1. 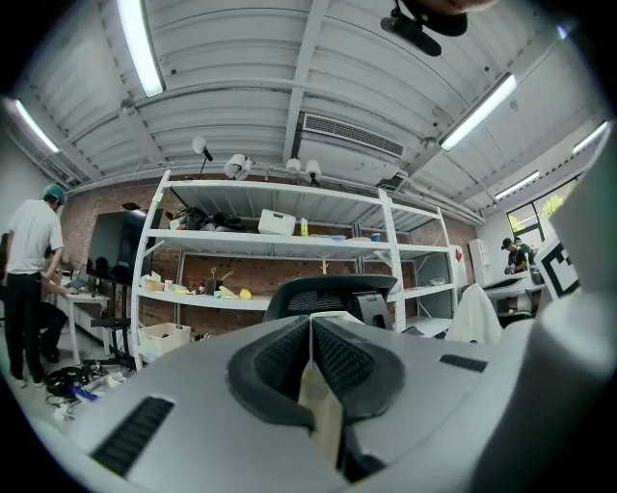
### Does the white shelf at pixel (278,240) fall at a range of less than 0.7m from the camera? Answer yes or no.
no

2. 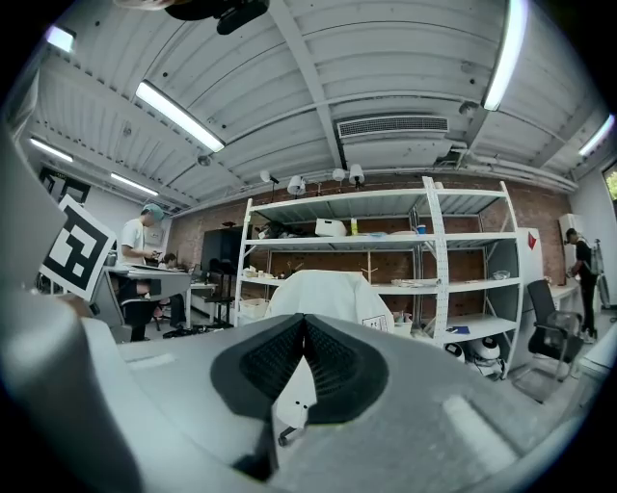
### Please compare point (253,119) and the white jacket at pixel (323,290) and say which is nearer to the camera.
the white jacket at pixel (323,290)

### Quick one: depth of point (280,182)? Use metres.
around 2.30m

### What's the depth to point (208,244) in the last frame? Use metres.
around 2.18m

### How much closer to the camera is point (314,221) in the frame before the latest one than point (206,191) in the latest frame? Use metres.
1.39m

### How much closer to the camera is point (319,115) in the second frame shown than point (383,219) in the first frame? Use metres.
0.40m

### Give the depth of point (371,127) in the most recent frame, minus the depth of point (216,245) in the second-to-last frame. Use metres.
0.22m

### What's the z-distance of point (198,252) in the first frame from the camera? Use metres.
around 1.29m

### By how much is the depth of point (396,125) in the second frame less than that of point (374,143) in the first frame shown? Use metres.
0.23m

